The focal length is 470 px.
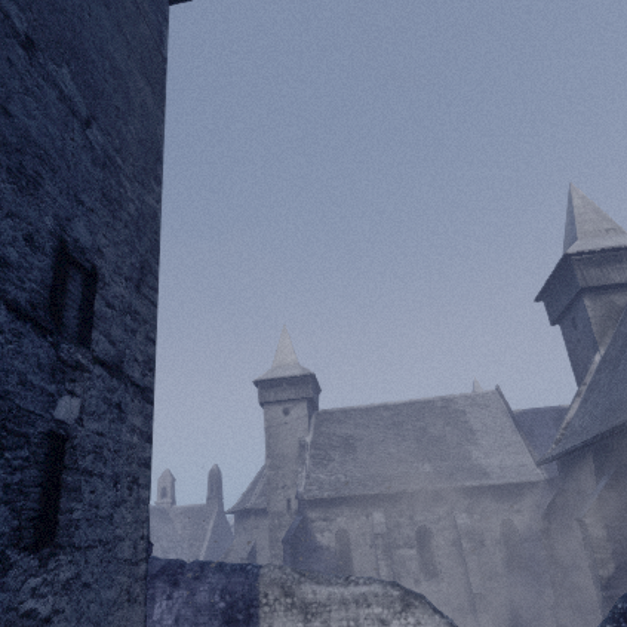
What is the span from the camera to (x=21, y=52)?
391 cm

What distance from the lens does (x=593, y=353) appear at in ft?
67.1

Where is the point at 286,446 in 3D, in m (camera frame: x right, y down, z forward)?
(-1.91, 8.92, 31.05)

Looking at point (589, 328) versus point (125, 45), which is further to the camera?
point (589, 328)

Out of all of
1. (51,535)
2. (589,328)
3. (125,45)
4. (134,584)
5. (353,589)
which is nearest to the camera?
(51,535)

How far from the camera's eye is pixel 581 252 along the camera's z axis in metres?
21.1

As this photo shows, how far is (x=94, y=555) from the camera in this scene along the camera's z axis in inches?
149

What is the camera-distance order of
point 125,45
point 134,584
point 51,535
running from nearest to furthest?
point 51,535, point 134,584, point 125,45

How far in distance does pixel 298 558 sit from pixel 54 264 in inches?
1004

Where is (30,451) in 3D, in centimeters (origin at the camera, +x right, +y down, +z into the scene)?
(-207, 101, 325)

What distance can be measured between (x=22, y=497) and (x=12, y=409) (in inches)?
24.3

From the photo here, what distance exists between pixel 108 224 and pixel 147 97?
2.63 meters

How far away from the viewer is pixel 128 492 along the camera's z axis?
176 inches

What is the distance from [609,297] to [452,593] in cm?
1619

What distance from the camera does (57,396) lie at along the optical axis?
143 inches

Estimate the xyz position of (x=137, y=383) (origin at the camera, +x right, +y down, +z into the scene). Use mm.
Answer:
(-1942, 767, 4998)

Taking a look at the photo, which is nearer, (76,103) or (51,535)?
(51,535)

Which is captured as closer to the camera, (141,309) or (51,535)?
(51,535)

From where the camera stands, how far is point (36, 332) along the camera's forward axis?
3.52m

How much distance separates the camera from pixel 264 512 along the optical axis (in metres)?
33.3

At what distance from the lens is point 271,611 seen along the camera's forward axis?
29.4 feet

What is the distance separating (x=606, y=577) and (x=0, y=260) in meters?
16.0

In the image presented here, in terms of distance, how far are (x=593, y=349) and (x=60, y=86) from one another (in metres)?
21.4
